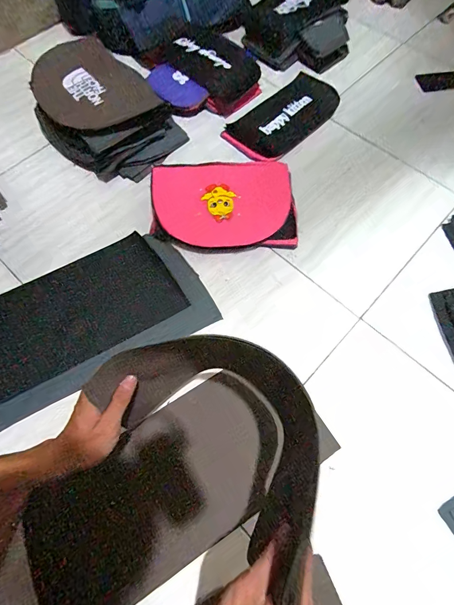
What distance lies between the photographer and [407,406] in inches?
22.54

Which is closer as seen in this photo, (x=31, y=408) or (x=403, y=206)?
(x=31, y=408)

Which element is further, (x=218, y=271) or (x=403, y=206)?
(x=403, y=206)

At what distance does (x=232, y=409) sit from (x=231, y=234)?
0.341 m

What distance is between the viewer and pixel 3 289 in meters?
0.662

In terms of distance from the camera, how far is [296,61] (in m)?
0.965

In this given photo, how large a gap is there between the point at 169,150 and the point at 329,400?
0.658 meters

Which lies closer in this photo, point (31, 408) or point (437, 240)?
point (31, 408)

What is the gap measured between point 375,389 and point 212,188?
0.510 metres

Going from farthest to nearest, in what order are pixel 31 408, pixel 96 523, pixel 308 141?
pixel 308 141 > pixel 31 408 > pixel 96 523

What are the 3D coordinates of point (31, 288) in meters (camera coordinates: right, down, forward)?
(-0.395, -0.028, 0.671)

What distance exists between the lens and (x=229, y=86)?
0.853m

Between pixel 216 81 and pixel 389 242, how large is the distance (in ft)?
1.939

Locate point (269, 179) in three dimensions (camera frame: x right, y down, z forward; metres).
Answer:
(0.091, -0.265, 0.713)

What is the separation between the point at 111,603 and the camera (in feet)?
1.502

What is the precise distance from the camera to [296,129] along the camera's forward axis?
82.2 cm

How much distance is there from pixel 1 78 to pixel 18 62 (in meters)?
0.066

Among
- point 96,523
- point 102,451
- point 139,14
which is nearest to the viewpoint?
point 102,451

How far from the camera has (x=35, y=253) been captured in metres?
0.695

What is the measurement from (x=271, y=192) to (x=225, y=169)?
116 mm

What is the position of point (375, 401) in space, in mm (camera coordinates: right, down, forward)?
(258, 172, 574)

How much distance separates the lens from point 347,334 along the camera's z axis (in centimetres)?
61.4

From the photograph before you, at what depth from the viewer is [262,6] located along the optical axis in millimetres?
947
